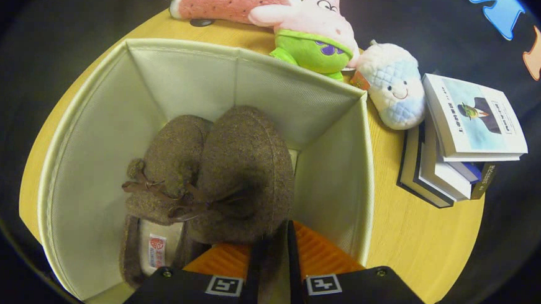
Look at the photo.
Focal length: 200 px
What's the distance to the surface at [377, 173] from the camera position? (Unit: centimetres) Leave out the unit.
30.5
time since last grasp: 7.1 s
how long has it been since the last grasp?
it's been 7.1 s since the last grasp.
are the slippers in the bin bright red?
no, they're brown
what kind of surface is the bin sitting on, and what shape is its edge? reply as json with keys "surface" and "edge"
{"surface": "wooden table", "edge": "rounded"}
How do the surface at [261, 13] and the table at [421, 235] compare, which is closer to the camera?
surface at [261, 13]
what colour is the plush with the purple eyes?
it's green.
